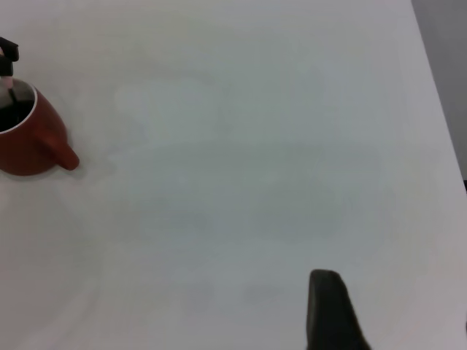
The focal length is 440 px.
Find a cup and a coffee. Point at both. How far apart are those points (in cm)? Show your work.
Cup: pixel (34, 146), depth ≈ 49.3 cm
Coffee: pixel (15, 113), depth ≈ 53.5 cm
Difference across the image ≈ 5.9 cm
Depth difference = 53.5 - 49.3 = 4.2 cm
Distance = sqrt(difference across the image^2 + depth difference^2) = sqrt(5.9^2 + 4.2^2) = 7.2 cm
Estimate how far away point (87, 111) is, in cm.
58.8
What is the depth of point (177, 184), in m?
0.534
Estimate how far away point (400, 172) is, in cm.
54.3
